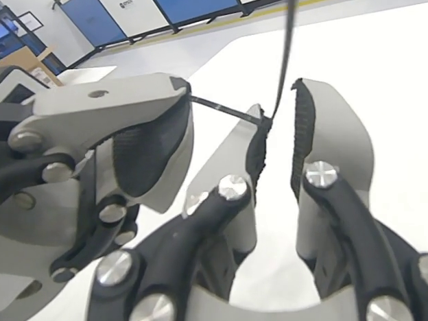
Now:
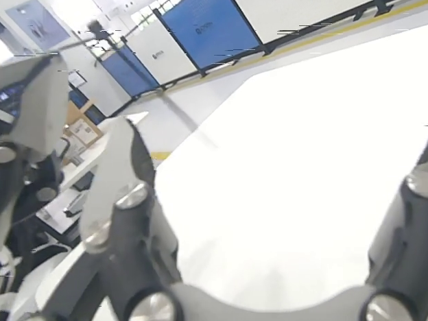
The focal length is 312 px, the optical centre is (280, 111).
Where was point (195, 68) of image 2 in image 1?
[167, 23]
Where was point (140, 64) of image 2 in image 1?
[106, 13]
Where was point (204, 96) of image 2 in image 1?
[176, 55]
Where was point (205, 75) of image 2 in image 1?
[177, 32]
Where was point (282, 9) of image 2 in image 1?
out of view
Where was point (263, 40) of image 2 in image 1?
out of view
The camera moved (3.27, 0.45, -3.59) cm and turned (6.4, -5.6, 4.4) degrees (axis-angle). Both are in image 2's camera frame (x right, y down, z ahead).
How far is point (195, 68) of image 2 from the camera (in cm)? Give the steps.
Same point in image 1: (167, 23)
Lens distortion: small
Without the rotation = (167, 23) rotated by (-6.4, 5.6, -4.4) degrees = (198, 69)
Shift in x = 198 - 195 = 3 px, too small to triangulate
Estimated depth ≈ 393.0 cm
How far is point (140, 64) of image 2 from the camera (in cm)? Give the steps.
Same point in image 1: (106, 13)
Lens distortion: too large to triangulate
Estimated depth ≈ 445.3 cm
